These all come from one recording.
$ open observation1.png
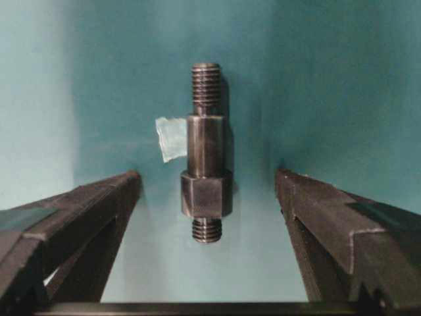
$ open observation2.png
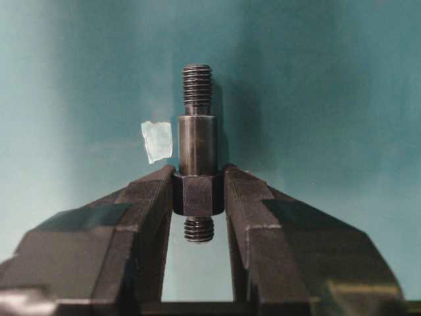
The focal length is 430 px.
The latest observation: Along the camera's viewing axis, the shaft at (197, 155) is 15.6cm out.
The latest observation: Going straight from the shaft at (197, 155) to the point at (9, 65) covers 8.1cm.
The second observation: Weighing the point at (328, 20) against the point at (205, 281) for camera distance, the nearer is the point at (328, 20).
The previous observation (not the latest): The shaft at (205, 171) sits 15.0cm from the camera.
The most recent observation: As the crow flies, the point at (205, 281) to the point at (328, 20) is 12.1cm.
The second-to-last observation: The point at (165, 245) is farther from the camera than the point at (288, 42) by 2.5cm.
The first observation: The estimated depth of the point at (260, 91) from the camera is 15.8cm.
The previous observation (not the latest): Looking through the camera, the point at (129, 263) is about 17.8cm away.
